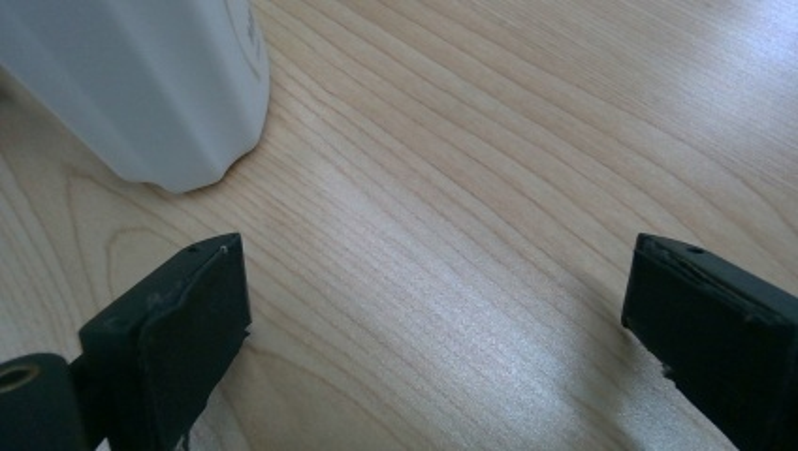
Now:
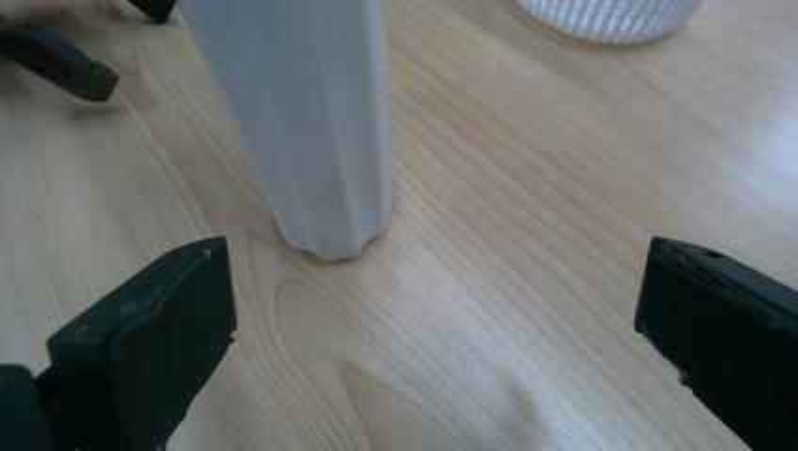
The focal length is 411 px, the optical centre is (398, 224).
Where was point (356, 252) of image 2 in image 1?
[219, 177]
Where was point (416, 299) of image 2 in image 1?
[309, 229]
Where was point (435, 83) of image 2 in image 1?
out of view
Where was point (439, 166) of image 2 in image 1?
[335, 55]
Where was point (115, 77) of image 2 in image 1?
out of view
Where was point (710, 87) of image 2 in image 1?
out of view
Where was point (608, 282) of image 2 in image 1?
[569, 175]
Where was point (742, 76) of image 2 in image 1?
out of view
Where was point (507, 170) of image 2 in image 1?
[426, 50]
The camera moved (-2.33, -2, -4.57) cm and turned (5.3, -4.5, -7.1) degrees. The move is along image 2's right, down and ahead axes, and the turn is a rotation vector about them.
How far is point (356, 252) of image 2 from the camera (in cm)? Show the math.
In image 1: (219, 177)
Lens distortion: small
Without the rotation = (219, 177) rotated by (-5.3, 4.5, 7.1) degrees = (262, 197)
Shift in x = 262 - 356 = -94 px
Pixels from centre = 262 - 398 = -136 px
Depth = (focal length · move right - pixels from centre · move ahead) / shift = (411 · (-2.33) - (-136) · (-4.57)) / (-94) = (-957.63 - 621.52) / (-94) = -1579.15 / (-94) = 16.8 cm
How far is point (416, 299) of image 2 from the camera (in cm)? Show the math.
In image 1: (309, 229)
Lens distortion: small
Without the rotation = (309, 229) rotated by (-5.3, 4.5, 7.1) degrees = (340, 258)
Shift in x = 340 - 416 = -76 px
Pixels from centre = 340 - 398 = -58 px
Depth = (focal length · move right - pixels from centre · move ahead) / shift = (411 · (-2.33) - (-58) · (-4.57)) / (-76) = (-957.63 - 265.06) / (-76) = -1222.69 / (-76) = 16.1 cm
